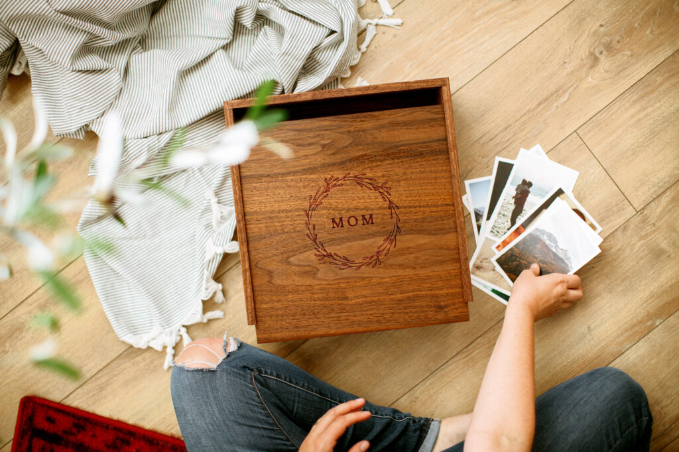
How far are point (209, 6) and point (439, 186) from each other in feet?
2.21

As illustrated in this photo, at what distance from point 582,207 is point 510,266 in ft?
0.73

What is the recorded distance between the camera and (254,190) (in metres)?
0.85

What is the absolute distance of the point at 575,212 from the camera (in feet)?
3.31

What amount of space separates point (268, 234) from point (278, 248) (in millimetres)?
33

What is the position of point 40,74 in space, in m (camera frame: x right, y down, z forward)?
(-0.67, -0.34, 0.96)

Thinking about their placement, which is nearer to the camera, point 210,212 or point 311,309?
point 311,309

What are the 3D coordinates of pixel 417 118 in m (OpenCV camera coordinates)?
(0.15, -0.21, 0.85)

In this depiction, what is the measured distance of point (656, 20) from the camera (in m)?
1.02

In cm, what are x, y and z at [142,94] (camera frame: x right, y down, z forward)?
(-45, -30, 98)

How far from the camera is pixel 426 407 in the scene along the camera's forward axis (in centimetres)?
104

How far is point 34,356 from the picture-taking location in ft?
0.95

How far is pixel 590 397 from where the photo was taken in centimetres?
86

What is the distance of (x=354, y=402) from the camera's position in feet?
2.69

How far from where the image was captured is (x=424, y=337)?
104cm

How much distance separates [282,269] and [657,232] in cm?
89

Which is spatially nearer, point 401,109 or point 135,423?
point 401,109

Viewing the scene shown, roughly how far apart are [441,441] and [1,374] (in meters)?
1.07

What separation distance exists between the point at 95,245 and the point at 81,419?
1.04 metres

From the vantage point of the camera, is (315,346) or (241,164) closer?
(241,164)

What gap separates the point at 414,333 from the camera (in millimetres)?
1041
